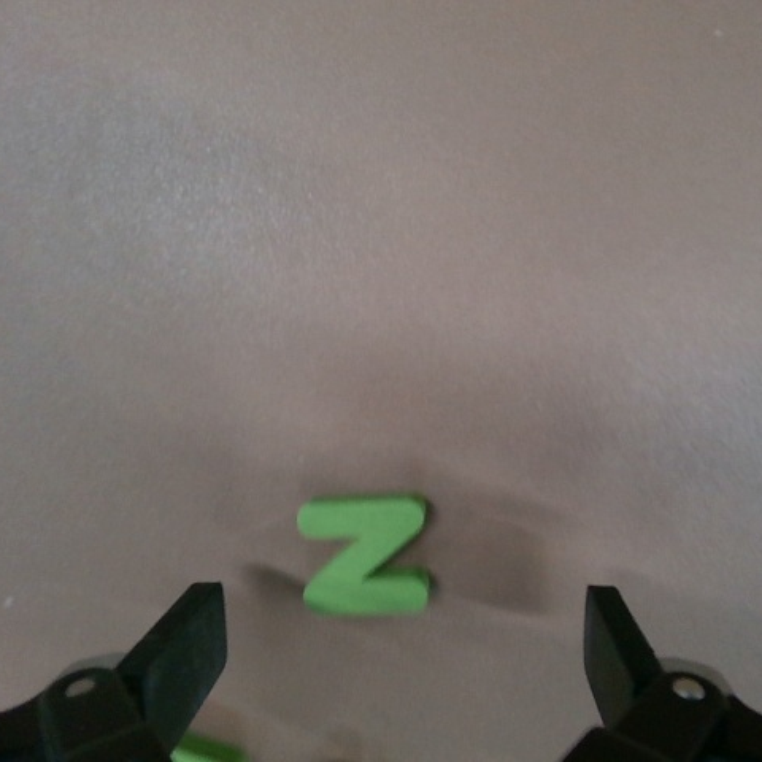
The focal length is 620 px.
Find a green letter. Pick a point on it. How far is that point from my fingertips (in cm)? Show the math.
Where the fingertips would meet: pixel (404, 620), depth ≈ 16.4 cm
Green letter: pixel (354, 586), depth ≈ 15.8 cm
Ahead = object depth − fingertip depth = 15.8 − 16.4 = -0.6 cm
Right of the fingertips ≈ -1.2 cm
Down from the fingertips ≈ -1.1 cm
Distance = √(ahead² + right² + down²) = √((-0.6)² + (-1.2)² + (-1.1)²) = 1.7 cm
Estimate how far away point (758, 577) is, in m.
0.167
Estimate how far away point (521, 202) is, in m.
0.154
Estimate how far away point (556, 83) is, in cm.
15.1
